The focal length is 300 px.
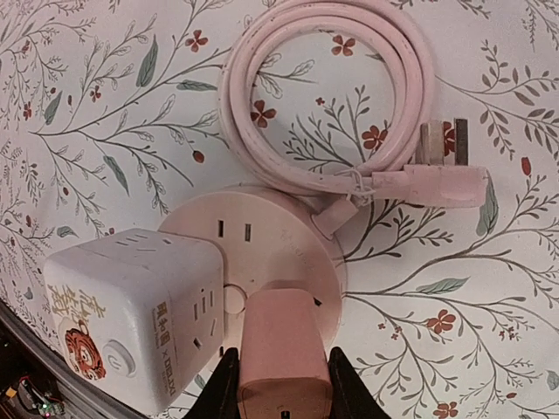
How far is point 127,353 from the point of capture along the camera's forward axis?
0.08 m

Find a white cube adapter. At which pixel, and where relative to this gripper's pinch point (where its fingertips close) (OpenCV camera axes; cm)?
[132,306], offset (-4.4, -2.4, -1.7)

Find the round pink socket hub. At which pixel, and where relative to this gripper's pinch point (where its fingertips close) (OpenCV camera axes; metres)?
(261, 236), offset (-0.009, -0.041, 0.030)

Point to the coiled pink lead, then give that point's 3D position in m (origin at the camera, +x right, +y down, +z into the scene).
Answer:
(322, 95), at (0.020, -0.055, 0.138)

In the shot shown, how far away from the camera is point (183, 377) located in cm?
9.8

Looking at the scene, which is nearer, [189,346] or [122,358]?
[122,358]

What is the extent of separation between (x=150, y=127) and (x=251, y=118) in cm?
6.7

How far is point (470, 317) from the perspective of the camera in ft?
0.43

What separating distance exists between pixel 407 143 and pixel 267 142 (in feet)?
0.22

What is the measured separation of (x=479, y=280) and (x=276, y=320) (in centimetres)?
11.1

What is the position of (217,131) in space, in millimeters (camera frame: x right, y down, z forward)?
(-34, -41, 154)

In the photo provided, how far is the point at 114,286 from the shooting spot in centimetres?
7.8

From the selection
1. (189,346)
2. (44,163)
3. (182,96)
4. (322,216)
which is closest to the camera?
(189,346)

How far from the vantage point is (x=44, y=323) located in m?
0.23

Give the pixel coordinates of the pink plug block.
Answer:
[281, 337]

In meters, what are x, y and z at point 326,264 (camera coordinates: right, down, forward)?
(0.019, 0.023, 0.120)

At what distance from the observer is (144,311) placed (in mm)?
79

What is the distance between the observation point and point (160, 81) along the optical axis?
6.24 inches

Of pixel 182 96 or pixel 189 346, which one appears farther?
pixel 182 96

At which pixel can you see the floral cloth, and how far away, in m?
(489, 288), 0.128 m

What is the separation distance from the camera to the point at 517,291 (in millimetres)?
124

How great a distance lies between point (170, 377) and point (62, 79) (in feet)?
0.77
